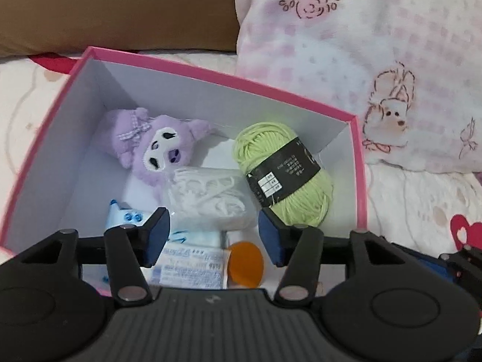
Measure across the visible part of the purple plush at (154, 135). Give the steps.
Real span ≈ 8.9 cm
Endpoints: (125, 109), (187, 163)
Apparent span = √((187 − 125)² + (163 − 109)²) = 82 px
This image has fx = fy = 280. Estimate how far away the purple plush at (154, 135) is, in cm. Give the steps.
Distance from the camera = focal length × real span / apparent span = 280 × 8.9 / 82 = 30.4 cm
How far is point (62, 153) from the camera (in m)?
0.24
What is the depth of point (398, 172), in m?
0.36
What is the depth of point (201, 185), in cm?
27.1
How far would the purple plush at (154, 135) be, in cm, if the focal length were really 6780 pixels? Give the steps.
Distance from the camera = focal length × real span / apparent span = 6780 × 8.9 / 82 = 735.9 cm
